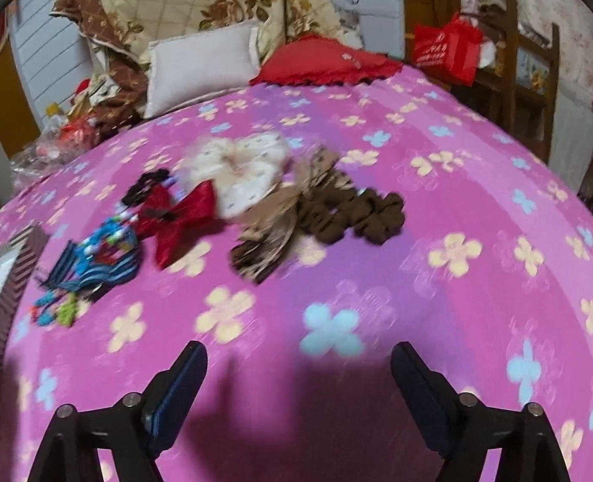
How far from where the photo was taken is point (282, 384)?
12.7cm

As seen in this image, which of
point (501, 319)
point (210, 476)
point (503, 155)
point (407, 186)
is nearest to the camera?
point (210, 476)

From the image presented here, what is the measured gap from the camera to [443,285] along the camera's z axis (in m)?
0.158

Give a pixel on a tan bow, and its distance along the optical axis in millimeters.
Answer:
(271,227), 162 millimeters

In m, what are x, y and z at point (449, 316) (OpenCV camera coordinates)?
(0.097, 0.045, 0.142)

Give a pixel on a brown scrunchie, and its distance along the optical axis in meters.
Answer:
(356, 215), 0.183 meters

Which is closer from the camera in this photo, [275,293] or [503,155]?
[275,293]

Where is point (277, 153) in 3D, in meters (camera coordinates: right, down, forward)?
(-0.019, -0.087, 0.249)

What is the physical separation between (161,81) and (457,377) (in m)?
1.038

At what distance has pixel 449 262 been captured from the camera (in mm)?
170

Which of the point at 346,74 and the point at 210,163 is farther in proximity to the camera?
the point at 346,74

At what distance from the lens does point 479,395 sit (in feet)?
0.337

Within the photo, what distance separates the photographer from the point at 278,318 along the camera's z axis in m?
0.156

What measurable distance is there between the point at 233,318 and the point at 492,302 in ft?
0.587

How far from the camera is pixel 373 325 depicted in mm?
145

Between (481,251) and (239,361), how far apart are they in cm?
19.6

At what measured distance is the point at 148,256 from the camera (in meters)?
0.210

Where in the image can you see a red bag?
(446, 48)

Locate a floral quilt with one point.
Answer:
(206, 2)

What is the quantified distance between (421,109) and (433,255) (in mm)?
359

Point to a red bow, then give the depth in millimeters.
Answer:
(181, 224), 194 millimeters

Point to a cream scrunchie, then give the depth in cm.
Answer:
(241, 168), 24.0 cm

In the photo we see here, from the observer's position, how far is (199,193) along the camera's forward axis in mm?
208
